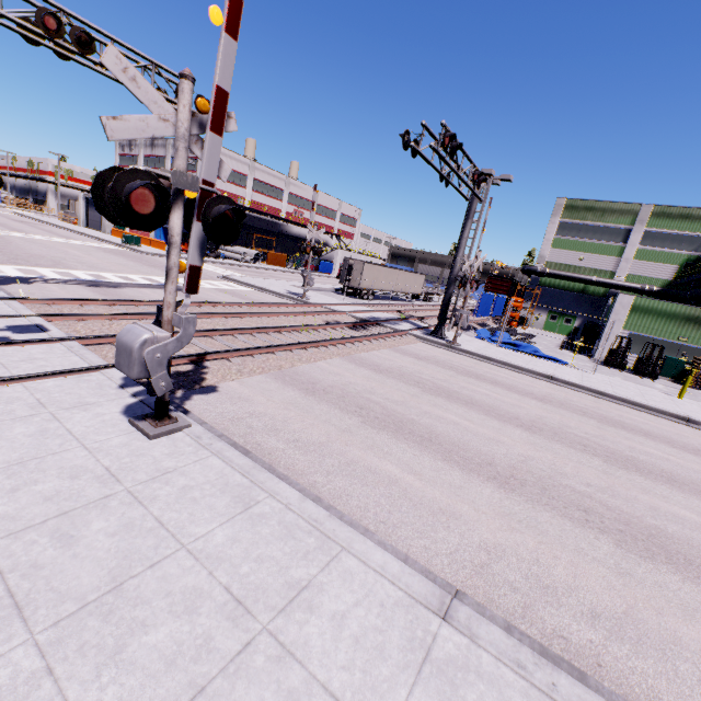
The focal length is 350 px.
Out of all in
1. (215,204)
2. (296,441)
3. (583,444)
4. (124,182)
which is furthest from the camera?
(583,444)

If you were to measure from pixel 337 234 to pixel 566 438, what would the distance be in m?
67.8

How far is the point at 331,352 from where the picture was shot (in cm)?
1342

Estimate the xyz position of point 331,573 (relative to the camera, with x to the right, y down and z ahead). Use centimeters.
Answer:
(-21, 243, 382)

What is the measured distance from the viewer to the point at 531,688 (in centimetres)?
311

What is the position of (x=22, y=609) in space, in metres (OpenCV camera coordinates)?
(-2.71, 2.14, 2.89)

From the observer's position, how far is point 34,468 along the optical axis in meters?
4.41

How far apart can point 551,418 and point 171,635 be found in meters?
11.5

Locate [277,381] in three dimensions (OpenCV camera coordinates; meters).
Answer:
(-1.99, 0.85, 9.58)

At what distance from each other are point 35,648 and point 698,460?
1480 centimetres

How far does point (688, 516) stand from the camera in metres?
7.09

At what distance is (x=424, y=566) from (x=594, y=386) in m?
15.8

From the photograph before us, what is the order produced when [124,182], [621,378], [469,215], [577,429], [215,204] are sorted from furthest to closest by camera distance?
[621,378] → [469,215] → [577,429] → [215,204] → [124,182]

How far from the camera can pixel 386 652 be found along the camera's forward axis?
315cm

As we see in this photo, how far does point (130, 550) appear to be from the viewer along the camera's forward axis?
3600 millimetres

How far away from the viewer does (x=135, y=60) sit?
13.0 m

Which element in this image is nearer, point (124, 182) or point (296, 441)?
point (124, 182)

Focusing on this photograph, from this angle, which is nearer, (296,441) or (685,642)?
(685,642)

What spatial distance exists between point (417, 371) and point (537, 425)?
176 inches

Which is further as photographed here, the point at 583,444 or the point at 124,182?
the point at 583,444

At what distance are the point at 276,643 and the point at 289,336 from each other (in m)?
11.7

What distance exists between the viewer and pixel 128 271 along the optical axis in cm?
2281

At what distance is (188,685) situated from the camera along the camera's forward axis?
8.66 ft
